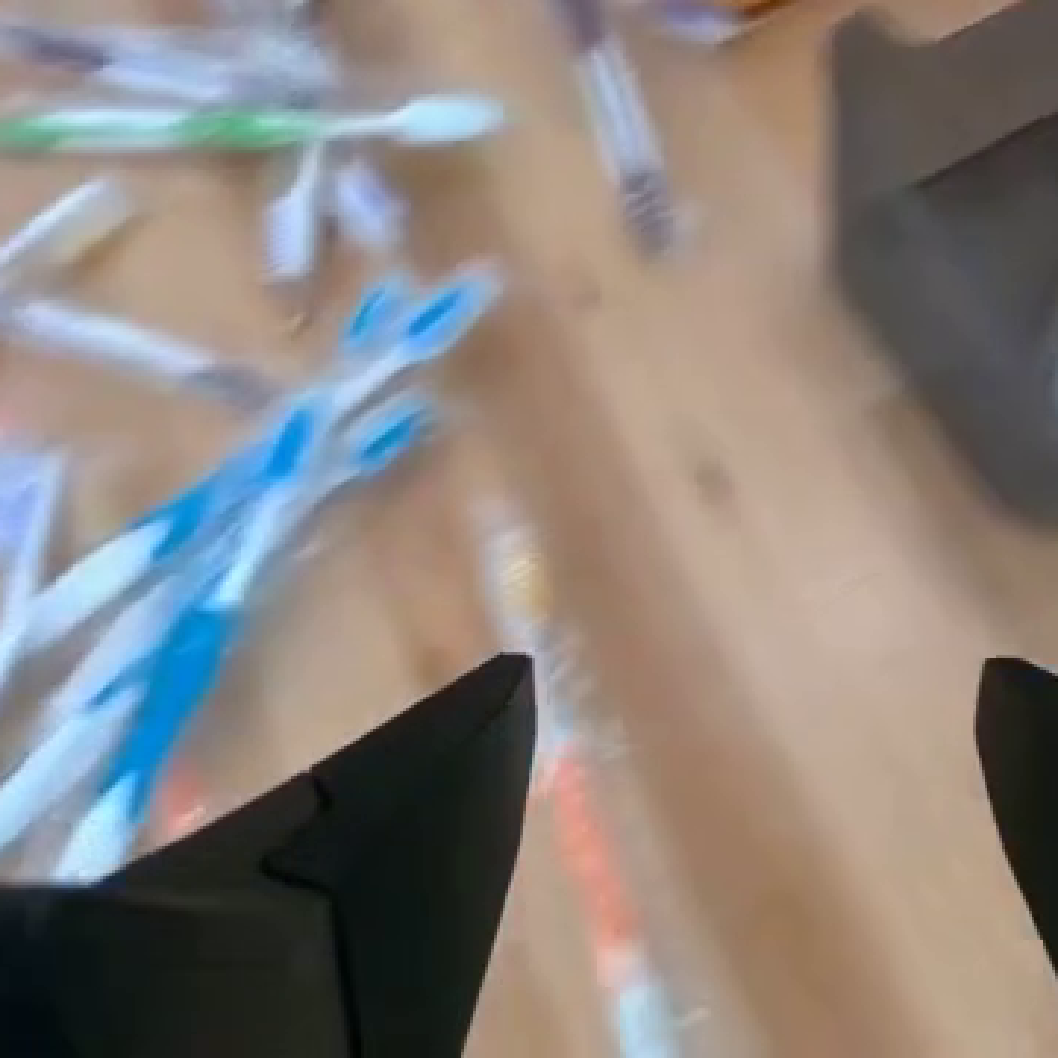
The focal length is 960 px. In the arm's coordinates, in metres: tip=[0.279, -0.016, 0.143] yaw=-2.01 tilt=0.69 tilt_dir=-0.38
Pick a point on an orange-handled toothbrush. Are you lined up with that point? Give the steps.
Orange-handled toothbrush: at (574, 792)
Spot straight below the gripper: (734, 791)
Gap right in the picture ≈ -0.043 m
Gap up in the picture ≈ 0.001 m
Picture right, in the arm's axes = (cos(yaw), sin(yaw)) = (cos(-2.01), sin(-2.01)) = (-0.425, -0.905)
Picture up, in the arm's axes = (-sin(yaw), cos(yaw)) = (0.905, -0.425)
Move = gap right * picture right + gap up * picture up = -0.043 * (-0.425, -0.905) + 0.001 * (0.905, -0.425) = (0.019, 0.038) m
New position = tip + move = (0.279, -0.016) + (0.019, 0.038) = (0.298, 0.022) m
Length of the move = sqrt(0.019^2 + 0.038^2) = 0.042 m
Lined up (within 0.02 m)? 0.042 >= 0.02, so no
